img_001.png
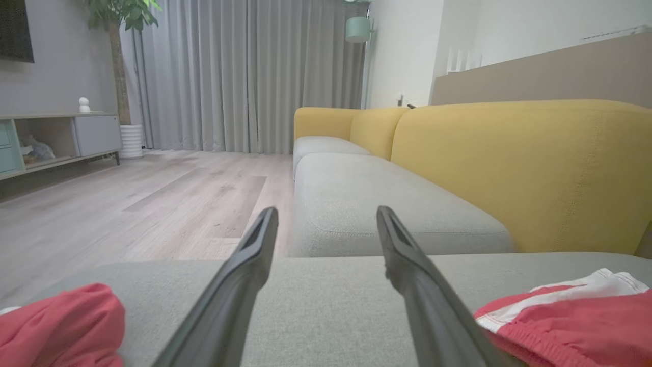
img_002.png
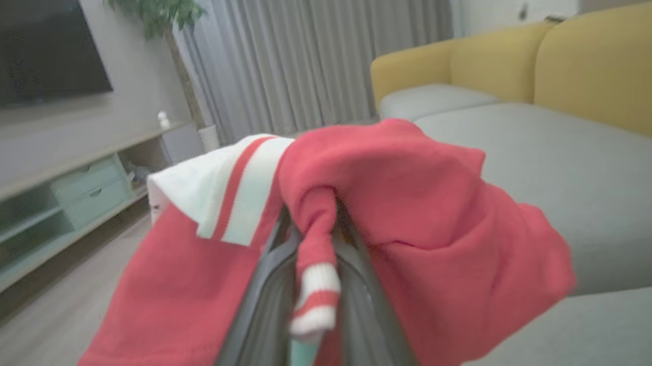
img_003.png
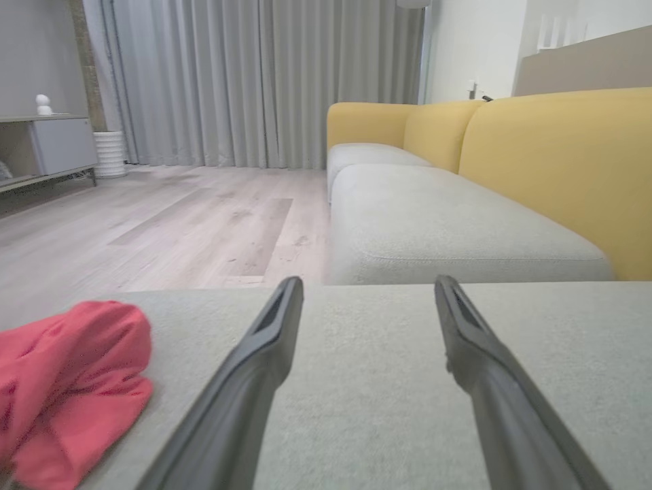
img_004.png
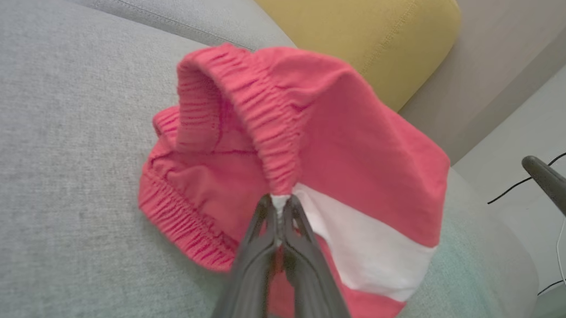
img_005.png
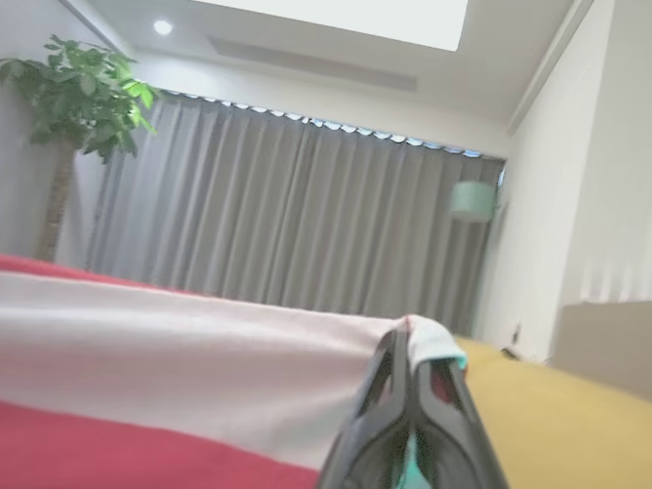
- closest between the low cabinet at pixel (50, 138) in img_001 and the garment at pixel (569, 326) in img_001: garment
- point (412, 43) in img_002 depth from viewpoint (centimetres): 318
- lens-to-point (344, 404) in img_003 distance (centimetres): 23
